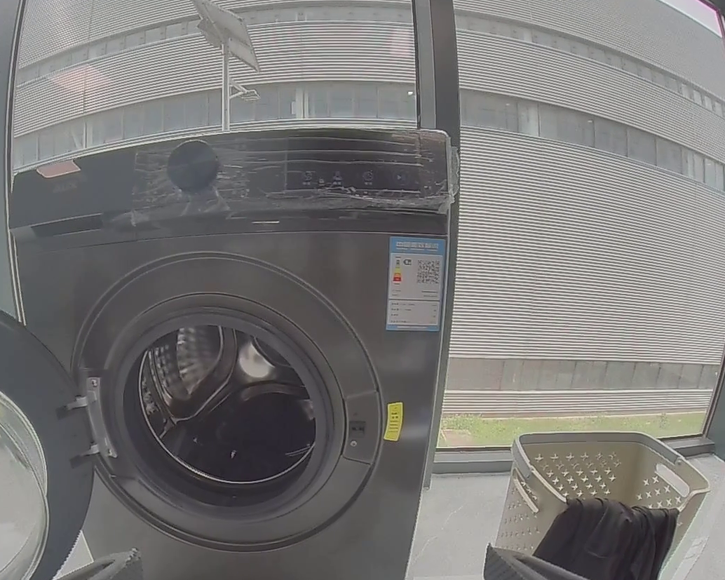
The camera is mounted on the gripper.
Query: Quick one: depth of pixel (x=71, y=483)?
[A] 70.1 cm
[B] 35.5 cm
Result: B
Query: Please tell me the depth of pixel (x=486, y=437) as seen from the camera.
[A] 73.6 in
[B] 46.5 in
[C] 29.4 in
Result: B
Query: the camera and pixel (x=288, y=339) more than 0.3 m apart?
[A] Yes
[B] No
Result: A
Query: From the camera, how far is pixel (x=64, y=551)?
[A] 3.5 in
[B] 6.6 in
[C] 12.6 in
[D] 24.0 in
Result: C
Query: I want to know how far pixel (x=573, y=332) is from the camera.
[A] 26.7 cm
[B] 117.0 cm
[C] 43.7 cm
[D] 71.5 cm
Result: B
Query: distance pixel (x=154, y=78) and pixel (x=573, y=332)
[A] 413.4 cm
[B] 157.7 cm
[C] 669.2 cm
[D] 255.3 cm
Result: B
